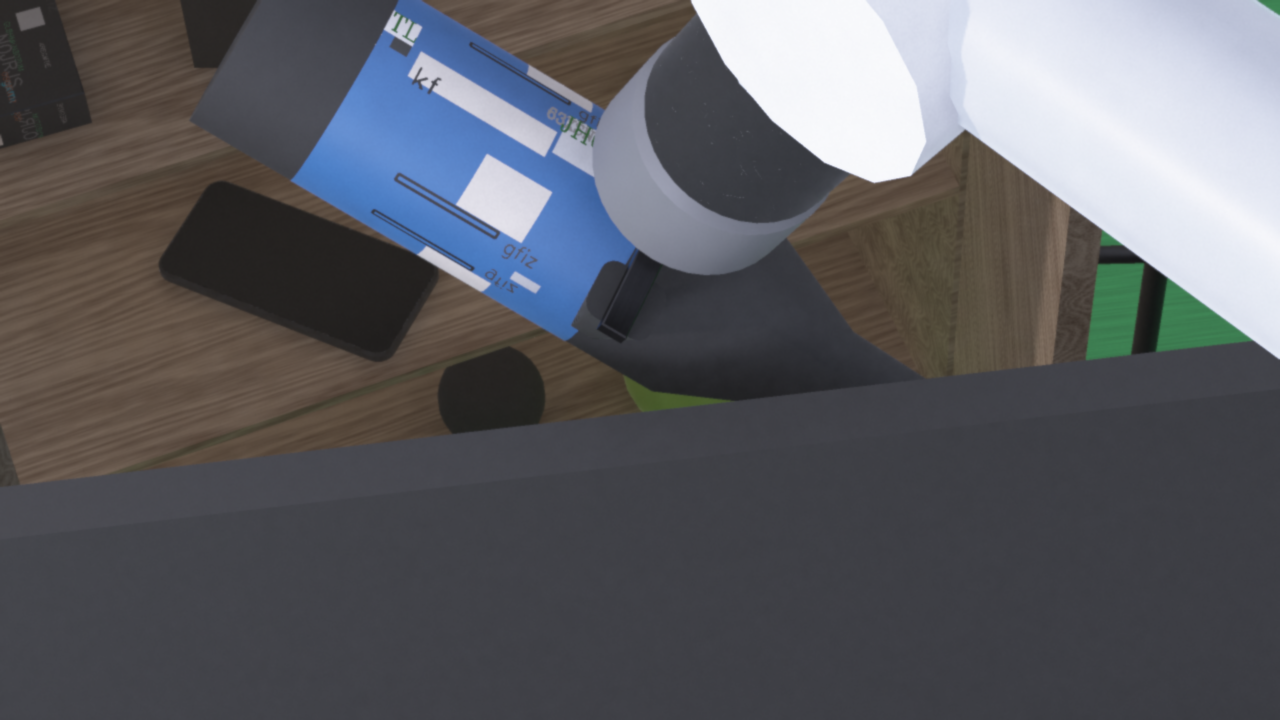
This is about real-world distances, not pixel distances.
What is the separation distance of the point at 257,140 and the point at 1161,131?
0.40m

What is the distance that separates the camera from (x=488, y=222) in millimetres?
1284

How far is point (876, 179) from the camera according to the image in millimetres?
1090

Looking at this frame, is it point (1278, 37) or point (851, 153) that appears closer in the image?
point (1278, 37)

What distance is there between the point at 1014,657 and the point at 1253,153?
17.88 inches

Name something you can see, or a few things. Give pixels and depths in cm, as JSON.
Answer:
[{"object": "bottle", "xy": [507, 192], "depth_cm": 128.0}]

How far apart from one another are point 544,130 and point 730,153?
13.2cm

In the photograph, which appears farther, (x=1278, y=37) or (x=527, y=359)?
(x=527, y=359)

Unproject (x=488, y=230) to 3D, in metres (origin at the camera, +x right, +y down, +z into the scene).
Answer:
(-0.051, -0.044, 1.285)

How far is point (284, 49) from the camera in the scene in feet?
4.16

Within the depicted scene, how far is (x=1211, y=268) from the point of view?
989 mm

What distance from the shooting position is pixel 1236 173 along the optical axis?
3.203 ft

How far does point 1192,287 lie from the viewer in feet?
3.30

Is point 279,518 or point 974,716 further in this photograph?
point 974,716

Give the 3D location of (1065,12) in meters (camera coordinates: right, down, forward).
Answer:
(0.114, -0.093, 1.017)

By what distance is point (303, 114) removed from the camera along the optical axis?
1.27 metres

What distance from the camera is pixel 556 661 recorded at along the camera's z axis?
4.462 ft

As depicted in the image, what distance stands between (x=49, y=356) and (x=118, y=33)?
26.2 centimetres
